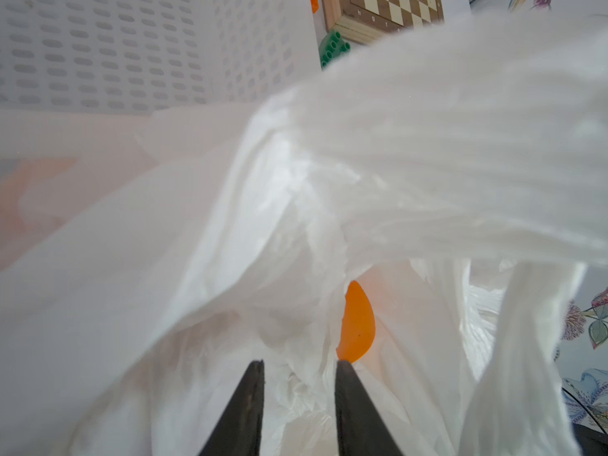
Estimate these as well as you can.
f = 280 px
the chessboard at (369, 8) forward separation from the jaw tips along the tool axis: 36.1 cm
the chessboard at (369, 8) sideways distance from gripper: 9.1 cm to the right
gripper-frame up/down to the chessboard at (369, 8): 15.5 cm up
